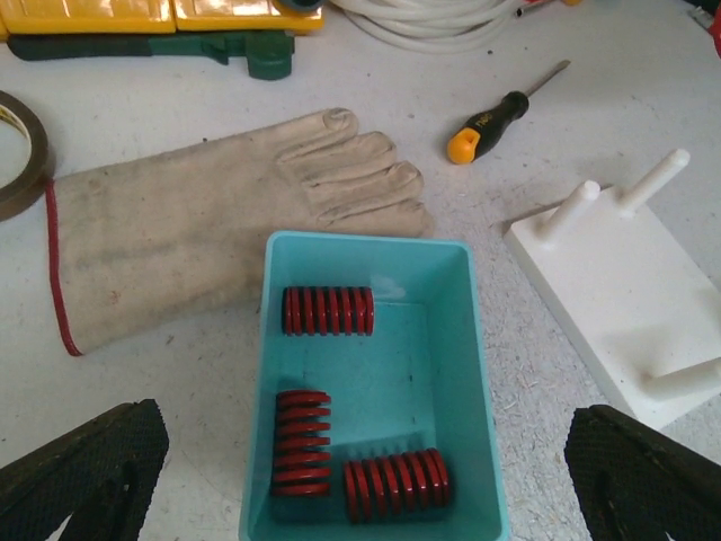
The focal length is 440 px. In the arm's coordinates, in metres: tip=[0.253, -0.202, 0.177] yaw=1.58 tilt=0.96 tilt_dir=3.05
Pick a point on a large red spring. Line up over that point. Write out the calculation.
Large red spring: at (321, 310)
Going straight down, the gripper lands at: (333, 480)
Gap right in the picture: about -0.010 m
Gap up in the picture: about 0.089 m
Picture right, in the arm's axes = (cos(yaw), sin(yaw)) = (cos(1.58), sin(1.58)) = (-0.009, 1.000)
Picture up, in the arm's axes = (-sin(yaw), cos(yaw)) = (-1.000, -0.009)
Move = gap right * picture right + gap up * picture up = -0.010 * (-0.009, 1.000) + 0.089 * (-1.000, -0.009) = (-0.089, -0.011) m
New position = tip + move = (0.253, -0.202) + (-0.089, -0.011) = (0.164, -0.213) m
Length of the move = sqrt((-0.089)^2 + (-0.011)^2) = 0.090 m
Lined up before moving (within 0.02 m)? 0.090 >= 0.02, so no
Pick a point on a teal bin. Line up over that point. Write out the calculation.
Teal bin: at (407, 386)
Going straight down, the gripper lands at: (333, 480)
Gap right in the picture: about 0.044 m
Gap up in the picture: about 0.054 m
Picture right, in the arm's axes = (cos(yaw), sin(yaw)) = (cos(1.58), sin(1.58)) = (-0.009, 1.000)
Picture up, in the arm's axes = (-sin(yaw), cos(yaw)) = (-1.000, -0.009)
Move = gap right * picture right + gap up * picture up = 0.044 * (-0.009, 1.000) + 0.054 * (-1.000, -0.009) = (-0.054, 0.044) m
New position = tip + move = (0.253, -0.202) + (-0.054, 0.044) = (0.199, -0.158) m
Length of the move = sqrt((-0.054)^2 + 0.044^2) = 0.070 m
Lined up before moving (within 0.02 m)? 0.070 >= 0.02, so no
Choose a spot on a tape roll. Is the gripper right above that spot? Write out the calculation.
Tape roll: at (18, 194)
Going straight down, the gripper lands at: (333, 480)
Gap right in the picture: about -0.208 m
Gap up in the picture: about 0.164 m
Picture right, in the arm's axes = (cos(yaw), sin(yaw)) = (cos(1.58), sin(1.58)) = (-0.009, 1.000)
Picture up, in the arm's axes = (-sin(yaw), cos(yaw)) = (-1.000, -0.009)
Move = gap right * picture right + gap up * picture up = -0.208 * (-0.009, 1.000) + 0.164 * (-1.000, -0.009) = (-0.162, -0.209) m
New position = tip + move = (0.253, -0.202) + (-0.162, -0.209) = (0.091, -0.411) m
Length of the move = sqrt((-0.162)^2 + (-0.209)^2) = 0.264 m
Lined up (within 0.02 m)? 0.264 >= 0.02, so no
